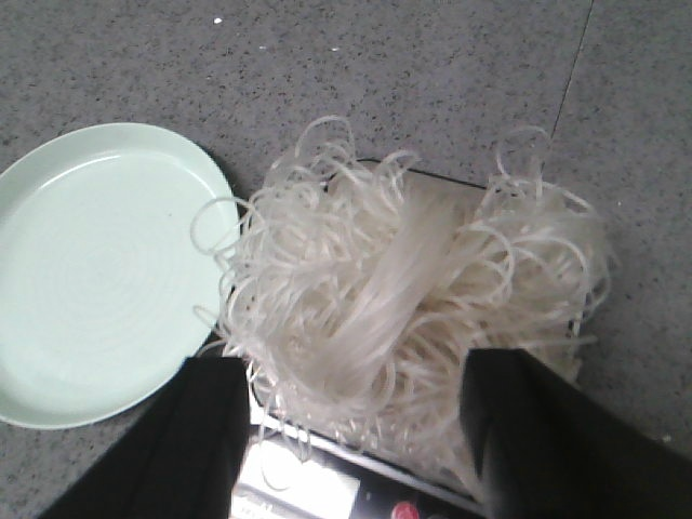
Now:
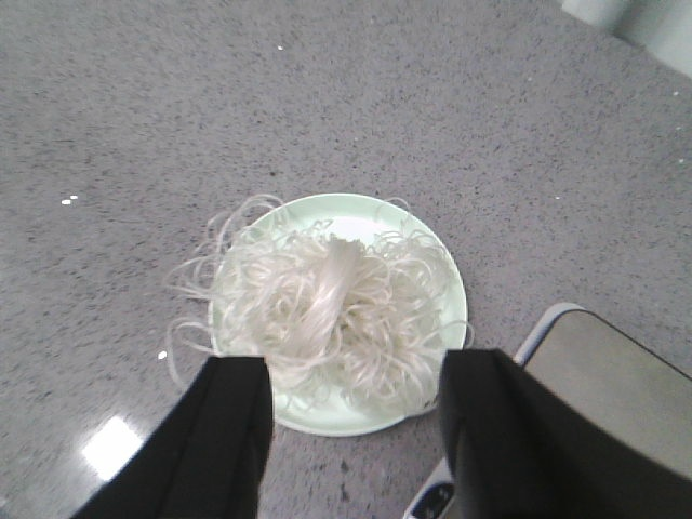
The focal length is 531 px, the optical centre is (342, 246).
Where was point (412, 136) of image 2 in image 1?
[156, 42]
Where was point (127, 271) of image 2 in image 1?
out of view
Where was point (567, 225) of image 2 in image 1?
[348, 76]
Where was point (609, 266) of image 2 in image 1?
[403, 103]
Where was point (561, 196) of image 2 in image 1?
[336, 46]
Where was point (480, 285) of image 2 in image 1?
[263, 179]
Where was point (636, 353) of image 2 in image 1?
[425, 184]
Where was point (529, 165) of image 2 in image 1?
[294, 26]
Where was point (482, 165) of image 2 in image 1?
[241, 45]
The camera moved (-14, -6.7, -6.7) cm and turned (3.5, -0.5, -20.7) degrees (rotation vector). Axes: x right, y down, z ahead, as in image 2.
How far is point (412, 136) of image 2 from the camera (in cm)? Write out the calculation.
Same point in image 1: (156, 42)
Lens distortion: small
Corrected for the turn = (156, 42) rotated by (-3.5, 0.5, 20.7) degrees = (242, 28)
Parallax in x = 242 - 412 = -170 px
Pixels from centre = 242 - 342 = -100 px
Depth = (focal length * move right - pixels from centre * move ahead) / parallax = (531 * (-14) - (-100) * (-6.7)) / (-170) = (-7434 - 670) / (-170) = -8104 / (-170) = 47.7 cm
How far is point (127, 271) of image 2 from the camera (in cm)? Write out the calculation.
Same point in image 1: out of view, so can't triangulate
Depth by eye ~ 41.2 cm
